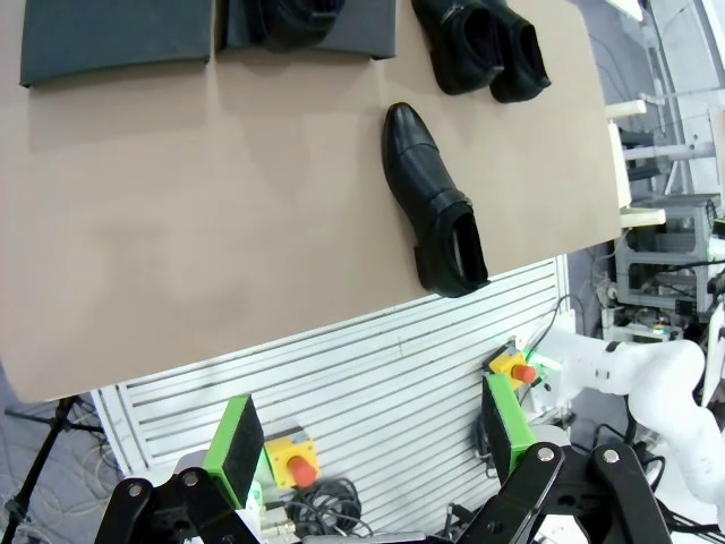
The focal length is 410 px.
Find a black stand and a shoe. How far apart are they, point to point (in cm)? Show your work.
Black stand: pixel (64, 408), depth ~ 76.3 cm
Shoe: pixel (449, 255), depth ~ 51.1 cm
Offset in the image plane ~ 90.2 cm
Depth offset = 76.3 - 51.1 = 25.2 cm
Distance = sqrt(offset in the image plane**2 + depth offset**2) = sqrt(90.2**2 + 25.2**2) = 93.7 cm
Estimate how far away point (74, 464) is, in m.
1.048
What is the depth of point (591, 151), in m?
0.797
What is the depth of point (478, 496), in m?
0.893
